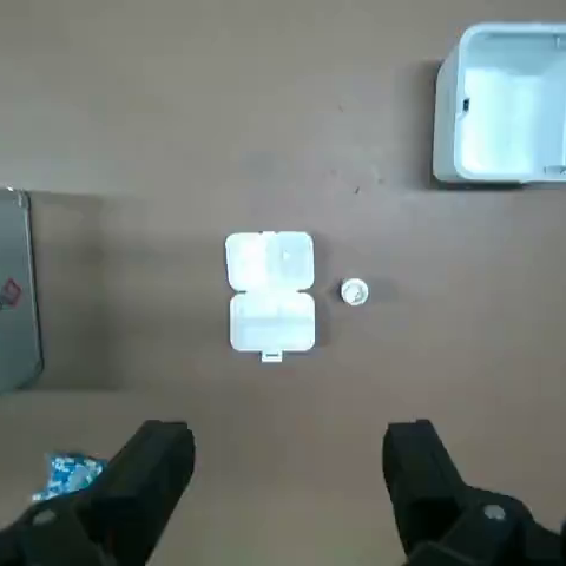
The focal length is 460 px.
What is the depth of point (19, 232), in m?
0.564
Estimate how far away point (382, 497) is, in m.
0.658
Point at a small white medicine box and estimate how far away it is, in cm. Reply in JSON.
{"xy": [541, 100], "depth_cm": 54.7}
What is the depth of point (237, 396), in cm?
63.3
